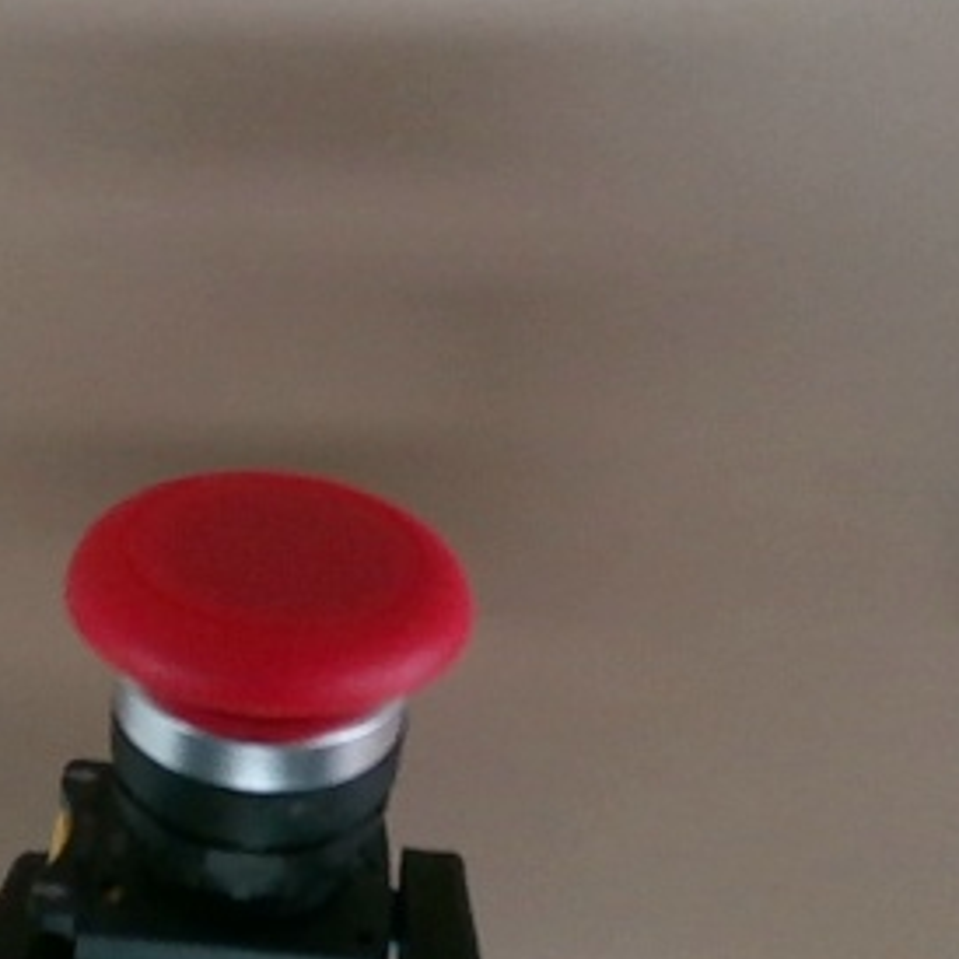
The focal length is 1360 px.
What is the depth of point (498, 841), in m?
0.386
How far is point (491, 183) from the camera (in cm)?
32.1
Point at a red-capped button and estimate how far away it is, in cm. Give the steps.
Pixel: (274, 603)
Edge pixels: (71, 607), (470, 607)
Size in pixels = 470 - 71 = 399 px
Physical size ~ 3.9 cm
Depth = focal length * physical size / size in pixels = 1360 * 3.9 / 399 = 13.3 cm
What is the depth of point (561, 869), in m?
0.388
